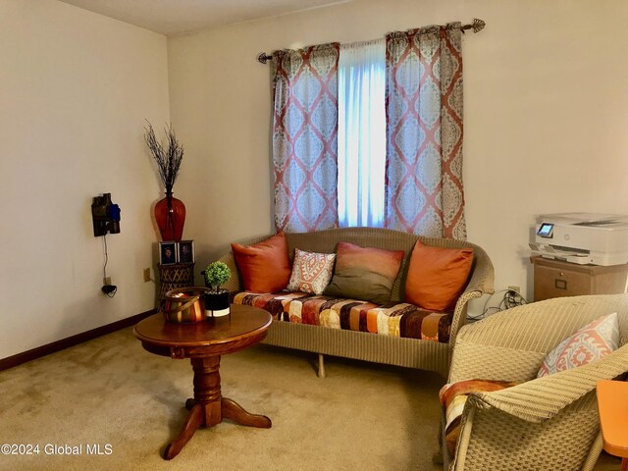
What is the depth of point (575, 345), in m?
1.690
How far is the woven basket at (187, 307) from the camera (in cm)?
241.6
